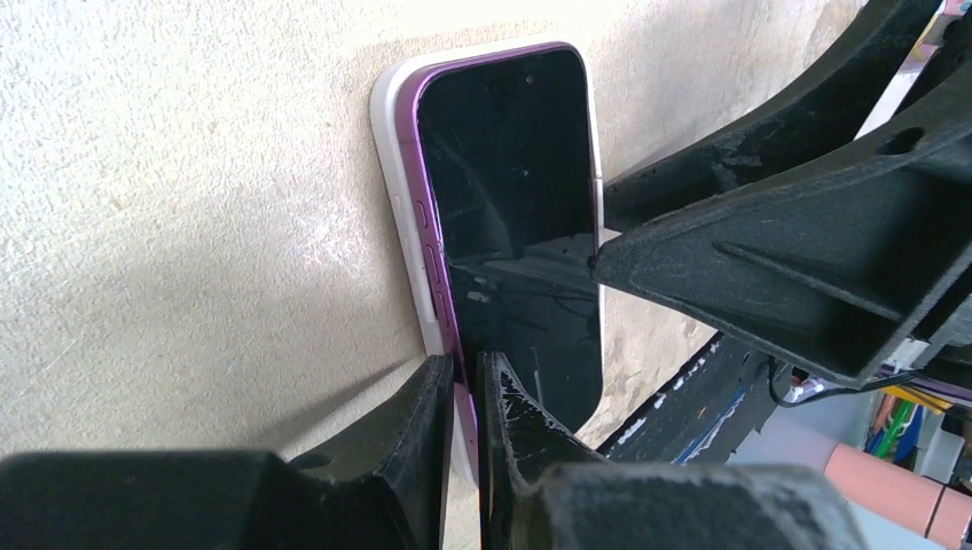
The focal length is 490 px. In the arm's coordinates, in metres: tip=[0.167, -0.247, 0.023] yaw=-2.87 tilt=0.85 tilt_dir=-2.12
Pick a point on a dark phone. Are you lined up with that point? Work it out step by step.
Dark phone: pixel (504, 125)
Spot straight below the gripper: (467, 362)
Offset right in the picture ≈ 0.010 m
Offset up in the picture ≈ 0.068 m
Picture right, in the arm's axes = (cos(yaw), sin(yaw)) = (cos(-2.87), sin(-2.87)) = (-0.963, -0.268)
Picture up, in the arm's axes = (-sin(yaw), cos(yaw)) = (0.268, -0.963)
Move = offset right · picture right + offset up · picture up = 0.010 · (-0.963, -0.268) + 0.068 · (0.268, -0.963) = (0.009, -0.068) m
New position = tip + move = (0.167, -0.247) + (0.009, -0.068) = (0.176, -0.315) m
Length of the move = √(0.009² + (-0.068)²) = 0.069 m
Lined up (within 0.02 m)? 0.069 ≥ 0.02, so no
